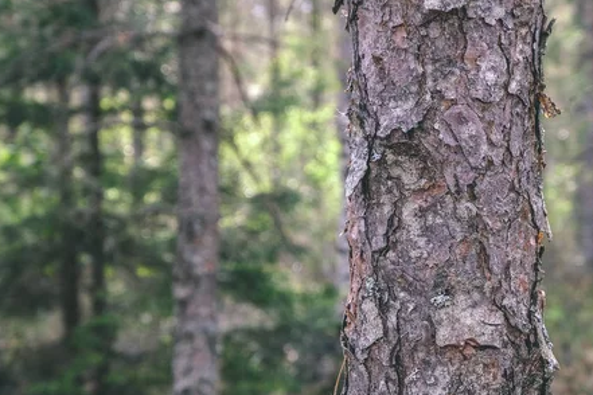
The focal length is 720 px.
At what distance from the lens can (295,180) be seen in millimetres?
10430

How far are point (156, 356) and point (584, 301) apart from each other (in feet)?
28.0

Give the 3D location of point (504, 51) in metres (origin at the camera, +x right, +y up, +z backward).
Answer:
(0.49, 0.34, -1.67)

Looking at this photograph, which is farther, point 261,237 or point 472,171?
point 261,237

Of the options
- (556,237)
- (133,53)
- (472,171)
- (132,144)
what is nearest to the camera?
(472,171)

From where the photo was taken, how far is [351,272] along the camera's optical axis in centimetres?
184

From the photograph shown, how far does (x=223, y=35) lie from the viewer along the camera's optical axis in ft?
20.5

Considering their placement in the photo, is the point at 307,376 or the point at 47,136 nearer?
the point at 47,136

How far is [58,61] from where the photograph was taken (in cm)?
705

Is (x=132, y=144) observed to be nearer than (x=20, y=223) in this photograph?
No

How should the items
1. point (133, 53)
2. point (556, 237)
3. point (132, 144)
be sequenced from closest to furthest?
1. point (133, 53)
2. point (132, 144)
3. point (556, 237)

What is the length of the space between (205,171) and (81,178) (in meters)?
1.55

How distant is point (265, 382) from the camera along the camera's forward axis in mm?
7649

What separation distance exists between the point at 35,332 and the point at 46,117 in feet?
8.09

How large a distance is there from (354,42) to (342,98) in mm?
8957

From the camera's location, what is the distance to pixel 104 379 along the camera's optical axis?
774 cm

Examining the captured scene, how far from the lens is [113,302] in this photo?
7.84m

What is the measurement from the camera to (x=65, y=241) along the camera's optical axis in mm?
7731

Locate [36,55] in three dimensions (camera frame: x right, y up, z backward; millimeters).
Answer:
(-2381, 1302, -6707)

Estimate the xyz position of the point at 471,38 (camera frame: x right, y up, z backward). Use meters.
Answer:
(0.41, 0.37, -1.66)

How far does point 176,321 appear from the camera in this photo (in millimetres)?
6361

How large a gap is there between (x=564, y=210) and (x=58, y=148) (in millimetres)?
13877

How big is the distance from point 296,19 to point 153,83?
987 cm
